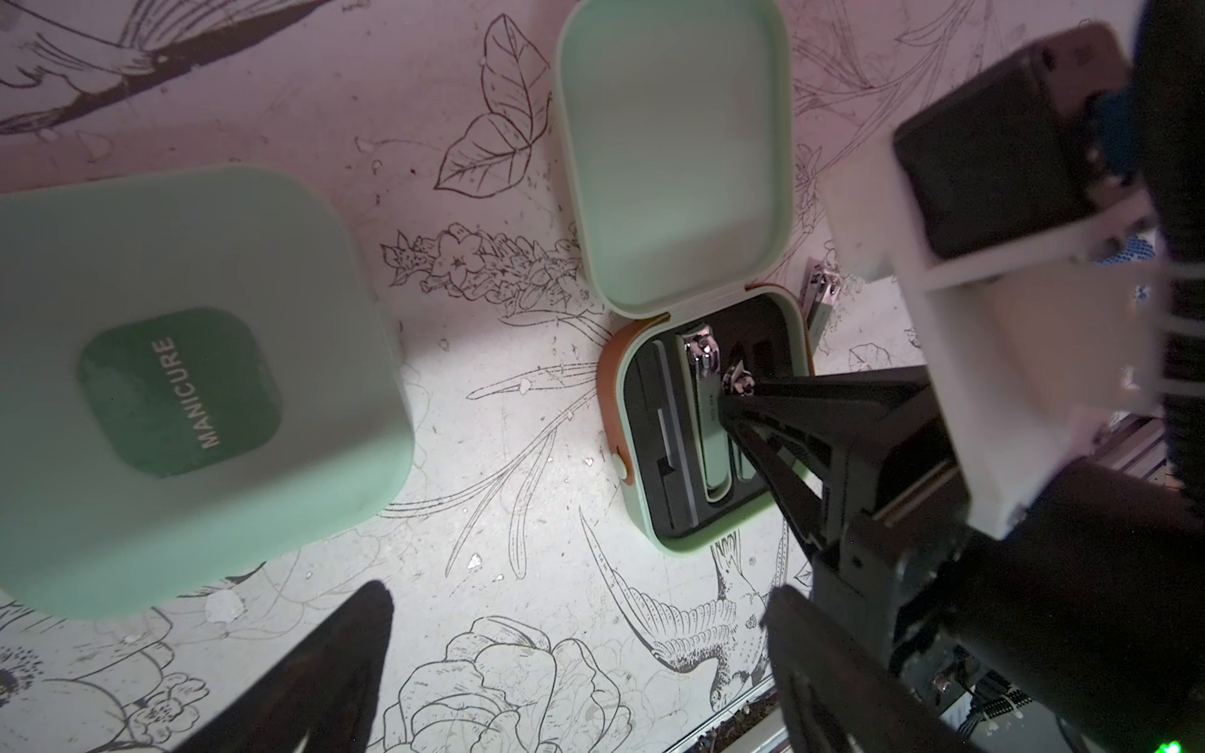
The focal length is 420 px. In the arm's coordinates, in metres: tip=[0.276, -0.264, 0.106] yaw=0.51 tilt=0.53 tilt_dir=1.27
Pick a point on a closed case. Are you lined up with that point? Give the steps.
Closed case: pixel (183, 390)
Spot straight below the gripper: (497, 471)
Gap right in the image ≈ -0.092 m
Gap up in the image ≈ 0.044 m
Image right, in the arm's axes = (cos(yaw), sin(yaw)) = (cos(0.51), sin(0.51)) = (0.873, 0.488)
Image up, in the arm's axes = (-sin(yaw), cos(yaw)) = (-0.488, 0.873)
Move = gap right * image right + gap up * image up = -0.092 * (0.873, 0.488) + 0.044 * (-0.488, 0.873) = (-0.102, -0.006) m
New position = tip + move = (0.276, -0.264) + (-0.102, -0.006) = (0.174, -0.270) m
Length of the move = sqrt((-0.102)^2 + (-0.006)^2) = 0.102 m
Lined up (within 0.02 m)? 0.102 >= 0.02, so no
